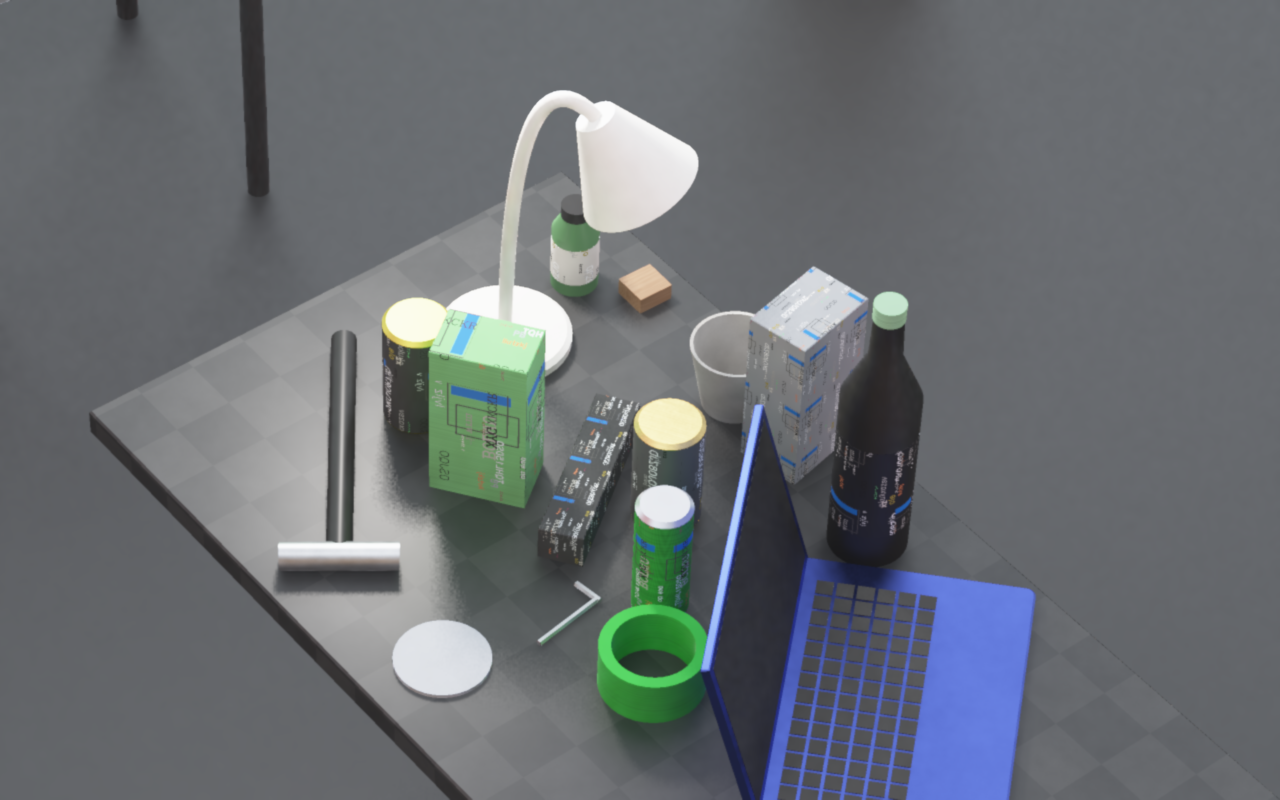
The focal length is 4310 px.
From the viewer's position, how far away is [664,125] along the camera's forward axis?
5.418m

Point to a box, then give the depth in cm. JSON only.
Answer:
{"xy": [486, 407], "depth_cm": 393.0}

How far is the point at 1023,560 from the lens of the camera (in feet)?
16.109

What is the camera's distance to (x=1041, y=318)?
5.192 meters

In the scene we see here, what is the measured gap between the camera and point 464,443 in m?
3.971

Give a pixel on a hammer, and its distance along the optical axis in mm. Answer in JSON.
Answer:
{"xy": [340, 483], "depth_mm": 3991}

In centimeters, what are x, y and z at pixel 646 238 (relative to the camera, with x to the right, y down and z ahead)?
(0.8, -19.8, 526.9)

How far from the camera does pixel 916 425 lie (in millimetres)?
3864

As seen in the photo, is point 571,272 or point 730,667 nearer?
point 730,667

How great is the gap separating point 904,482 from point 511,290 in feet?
1.487

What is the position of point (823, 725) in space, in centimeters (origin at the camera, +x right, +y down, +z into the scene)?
(16.3, 28.8, 381.8)

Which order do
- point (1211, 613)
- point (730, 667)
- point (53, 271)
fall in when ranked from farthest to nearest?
point (53, 271) → point (1211, 613) → point (730, 667)

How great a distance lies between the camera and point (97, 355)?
509.6cm

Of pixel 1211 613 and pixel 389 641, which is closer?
pixel 389 641

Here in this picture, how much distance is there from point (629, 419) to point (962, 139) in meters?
1.475

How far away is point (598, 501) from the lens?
396.8 centimetres

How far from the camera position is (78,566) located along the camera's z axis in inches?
191.23

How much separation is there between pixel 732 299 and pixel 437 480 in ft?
4.051

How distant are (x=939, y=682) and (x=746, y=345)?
1.413ft
